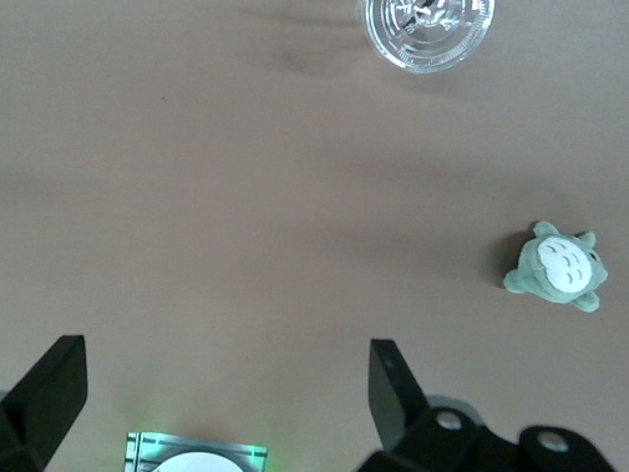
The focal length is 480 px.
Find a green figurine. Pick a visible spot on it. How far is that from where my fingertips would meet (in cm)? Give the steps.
Where the fingertips would meet: pixel (232, 350), depth ~ 16.4 cm
Green figurine: pixel (562, 269), depth ~ 52.1 cm
Ahead = object depth - fingertip depth = 52.1 - 16.4 = 35.7 cm
Right of the fingertips ~ 33.5 cm
Down from the fingertips ~ 4.3 cm
Straight-line distance = sqrt(ahead**2 + right**2 + down**2) = sqrt(35.7**2 + 33.5**2 + 4.3**2) = 49.1 cm
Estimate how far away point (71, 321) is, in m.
0.60
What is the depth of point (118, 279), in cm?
58.5
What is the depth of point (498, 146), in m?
0.54
